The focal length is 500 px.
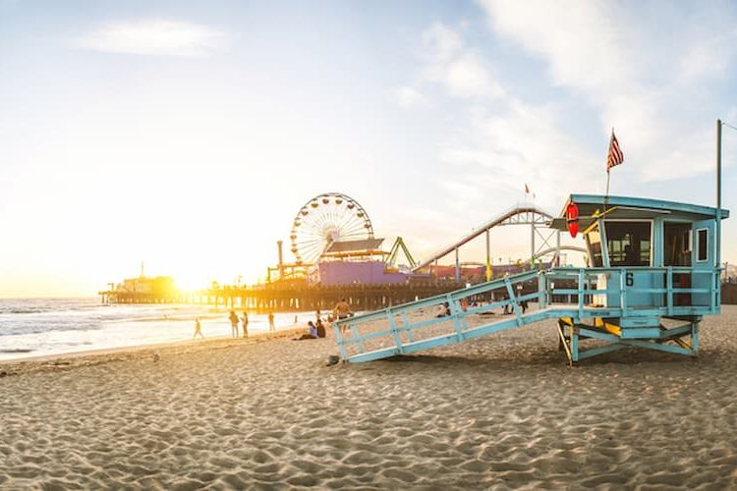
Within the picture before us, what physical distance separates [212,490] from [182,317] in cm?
5509

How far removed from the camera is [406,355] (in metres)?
11.7

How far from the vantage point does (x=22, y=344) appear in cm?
2798

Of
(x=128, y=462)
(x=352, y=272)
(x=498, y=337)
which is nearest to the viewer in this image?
(x=128, y=462)

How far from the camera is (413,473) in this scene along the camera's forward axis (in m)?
4.96

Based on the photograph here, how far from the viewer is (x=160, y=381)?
10398mm

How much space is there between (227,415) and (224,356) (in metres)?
7.13

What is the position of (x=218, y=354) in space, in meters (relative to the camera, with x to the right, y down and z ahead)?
(-4.45, 3.25, 14.78)

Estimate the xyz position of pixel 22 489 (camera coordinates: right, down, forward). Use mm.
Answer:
(-3403, 2399, 4891)

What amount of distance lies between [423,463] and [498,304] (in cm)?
551

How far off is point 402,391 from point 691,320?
6787 millimetres

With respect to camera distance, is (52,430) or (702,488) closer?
(702,488)

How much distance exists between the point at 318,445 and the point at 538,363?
6409mm

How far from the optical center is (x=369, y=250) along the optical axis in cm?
7050

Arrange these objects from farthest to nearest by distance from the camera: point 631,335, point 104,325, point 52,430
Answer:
point 104,325 > point 631,335 > point 52,430

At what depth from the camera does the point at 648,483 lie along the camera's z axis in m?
4.50

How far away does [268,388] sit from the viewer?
360 inches

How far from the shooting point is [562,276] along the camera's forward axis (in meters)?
10.4

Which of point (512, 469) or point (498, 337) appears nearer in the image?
point (512, 469)

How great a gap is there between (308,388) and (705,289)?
8.39 metres

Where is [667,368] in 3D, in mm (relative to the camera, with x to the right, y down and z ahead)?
(5761, 2374, 9586)

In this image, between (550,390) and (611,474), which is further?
(550,390)

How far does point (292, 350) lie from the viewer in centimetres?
1497
